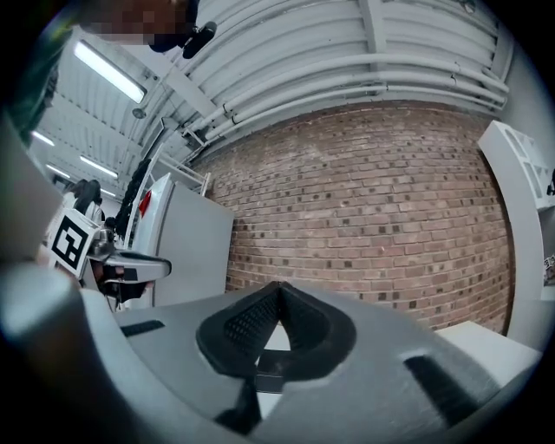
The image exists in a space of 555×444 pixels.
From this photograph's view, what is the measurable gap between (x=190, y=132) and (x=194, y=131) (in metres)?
0.059

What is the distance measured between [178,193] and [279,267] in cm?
73.1

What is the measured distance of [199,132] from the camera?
1.429 meters

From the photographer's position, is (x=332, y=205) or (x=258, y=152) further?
(x=258, y=152)

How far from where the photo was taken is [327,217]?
2.480 ft

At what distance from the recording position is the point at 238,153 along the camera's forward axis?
1365 mm

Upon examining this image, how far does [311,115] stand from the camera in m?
1.071

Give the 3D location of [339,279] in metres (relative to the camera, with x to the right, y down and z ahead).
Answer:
(0.319, 0.333, 0.628)

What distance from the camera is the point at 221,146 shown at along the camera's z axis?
1.630 metres

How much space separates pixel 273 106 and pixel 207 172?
1.152m

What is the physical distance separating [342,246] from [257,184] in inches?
31.92

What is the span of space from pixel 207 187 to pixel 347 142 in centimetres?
152.0

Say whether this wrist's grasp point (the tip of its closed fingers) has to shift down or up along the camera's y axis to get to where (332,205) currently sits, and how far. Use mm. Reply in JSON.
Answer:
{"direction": "up", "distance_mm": 127}

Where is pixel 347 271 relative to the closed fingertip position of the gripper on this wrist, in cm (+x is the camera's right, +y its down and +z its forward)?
(36.6, 23.6, 51.7)

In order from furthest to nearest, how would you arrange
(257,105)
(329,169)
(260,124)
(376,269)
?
(260,124) → (257,105) → (329,169) → (376,269)

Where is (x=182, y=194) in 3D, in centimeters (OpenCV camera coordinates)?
(-53.8, -12.9, 61.4)

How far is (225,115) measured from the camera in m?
1.189

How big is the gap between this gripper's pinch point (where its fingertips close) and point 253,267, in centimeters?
83.8

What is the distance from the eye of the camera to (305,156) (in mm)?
951

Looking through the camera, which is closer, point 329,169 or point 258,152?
point 329,169

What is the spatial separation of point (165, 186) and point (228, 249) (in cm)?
58.8

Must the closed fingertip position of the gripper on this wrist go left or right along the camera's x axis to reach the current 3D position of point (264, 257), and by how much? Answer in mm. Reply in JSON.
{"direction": "left", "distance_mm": 103}

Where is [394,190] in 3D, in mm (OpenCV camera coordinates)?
(674, -164, 618)

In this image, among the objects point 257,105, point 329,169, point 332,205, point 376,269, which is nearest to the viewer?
point 376,269

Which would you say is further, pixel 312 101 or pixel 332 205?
pixel 312 101

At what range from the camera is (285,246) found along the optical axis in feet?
2.675

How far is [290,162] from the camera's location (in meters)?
0.995
